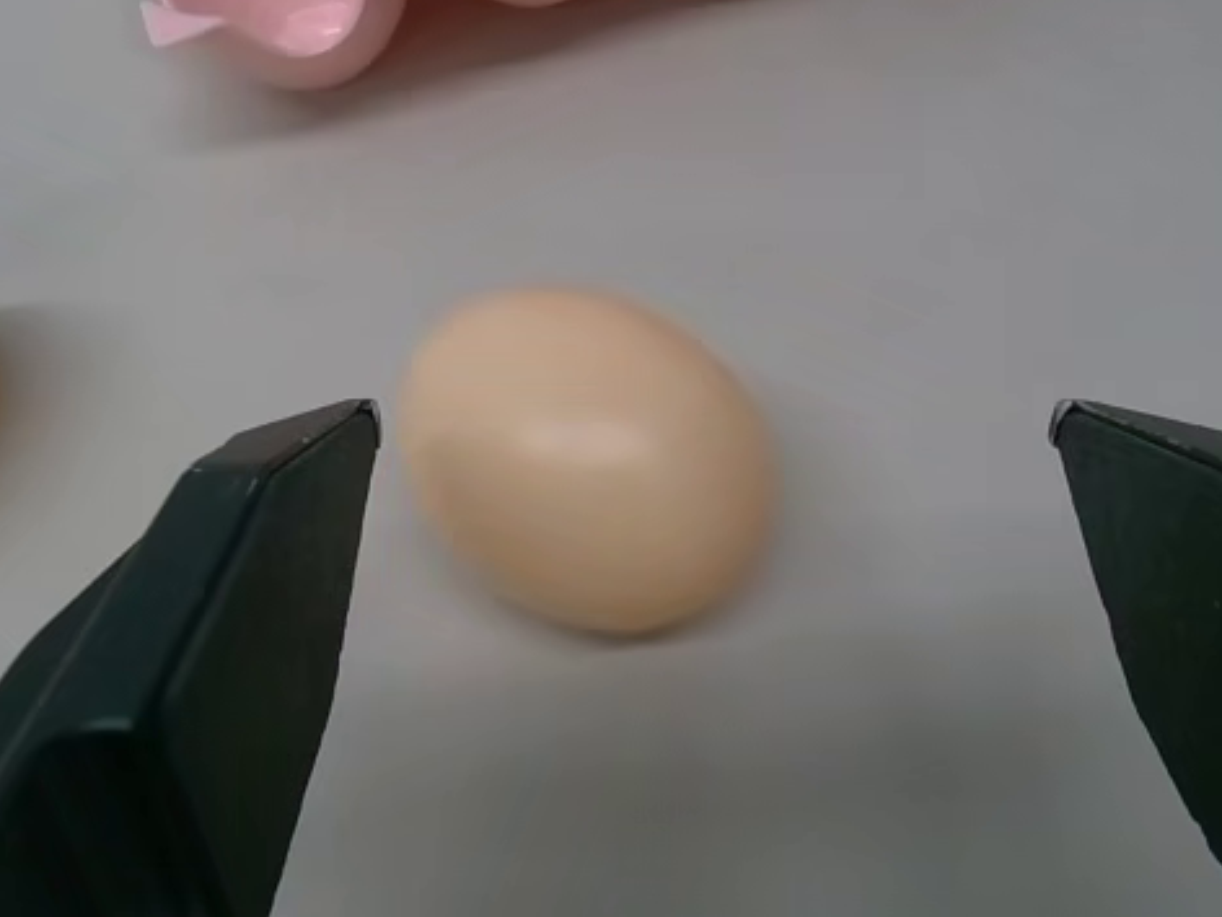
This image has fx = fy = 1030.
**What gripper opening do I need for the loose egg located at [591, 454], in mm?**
Roughly 49mm.

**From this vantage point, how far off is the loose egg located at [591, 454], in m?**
Roughly 0.117m.

